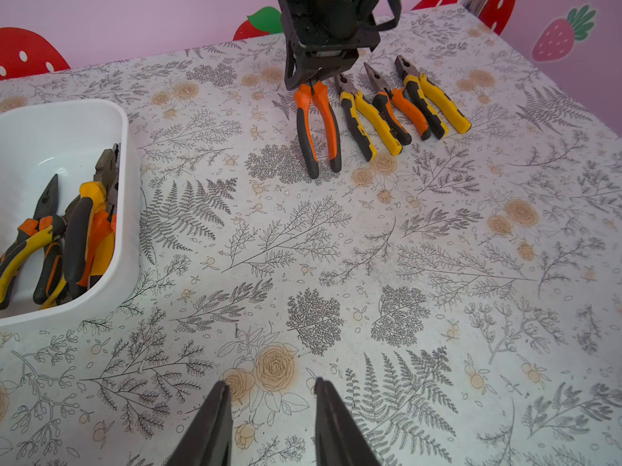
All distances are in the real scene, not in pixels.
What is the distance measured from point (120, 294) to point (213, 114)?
0.260m

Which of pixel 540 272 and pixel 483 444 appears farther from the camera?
pixel 540 272

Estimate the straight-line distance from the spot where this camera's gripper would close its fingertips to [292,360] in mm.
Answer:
156

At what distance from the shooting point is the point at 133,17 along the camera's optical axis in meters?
0.398

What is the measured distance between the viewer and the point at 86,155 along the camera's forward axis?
0.311m

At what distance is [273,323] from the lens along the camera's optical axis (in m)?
0.250

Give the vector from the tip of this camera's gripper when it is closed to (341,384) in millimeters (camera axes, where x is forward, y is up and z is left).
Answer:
(142, -74, -38)

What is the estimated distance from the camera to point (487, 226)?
327 millimetres

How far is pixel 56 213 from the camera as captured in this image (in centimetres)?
27.2

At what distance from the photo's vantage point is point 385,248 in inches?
11.84

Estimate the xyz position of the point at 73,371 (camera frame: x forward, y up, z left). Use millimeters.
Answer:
(209, -118, 216)

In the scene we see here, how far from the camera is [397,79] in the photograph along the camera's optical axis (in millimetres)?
457

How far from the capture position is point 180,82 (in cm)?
39.0

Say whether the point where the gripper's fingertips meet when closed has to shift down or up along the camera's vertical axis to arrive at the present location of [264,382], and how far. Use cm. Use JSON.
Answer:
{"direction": "down", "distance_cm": 7.2}

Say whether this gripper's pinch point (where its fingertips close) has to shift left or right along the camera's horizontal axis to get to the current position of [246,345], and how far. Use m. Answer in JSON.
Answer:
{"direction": "left", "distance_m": 0.051}

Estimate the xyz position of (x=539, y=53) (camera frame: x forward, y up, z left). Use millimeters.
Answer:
(564, 319, -427)

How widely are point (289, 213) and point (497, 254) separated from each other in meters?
0.234

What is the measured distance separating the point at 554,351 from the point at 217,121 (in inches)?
17.70

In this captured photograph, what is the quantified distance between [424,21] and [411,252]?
474 mm

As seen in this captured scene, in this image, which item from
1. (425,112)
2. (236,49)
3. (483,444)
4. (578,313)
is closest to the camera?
(483,444)

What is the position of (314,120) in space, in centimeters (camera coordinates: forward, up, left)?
(38.0, 15.0, -0.3)

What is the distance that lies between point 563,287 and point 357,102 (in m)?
0.317

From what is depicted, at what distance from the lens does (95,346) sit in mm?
220

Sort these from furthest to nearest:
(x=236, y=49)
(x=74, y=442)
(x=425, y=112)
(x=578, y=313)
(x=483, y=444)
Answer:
(x=236, y=49), (x=425, y=112), (x=578, y=313), (x=483, y=444), (x=74, y=442)

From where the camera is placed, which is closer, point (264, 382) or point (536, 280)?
point (264, 382)

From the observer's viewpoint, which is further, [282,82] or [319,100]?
[282,82]

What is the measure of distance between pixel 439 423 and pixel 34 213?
0.474 metres
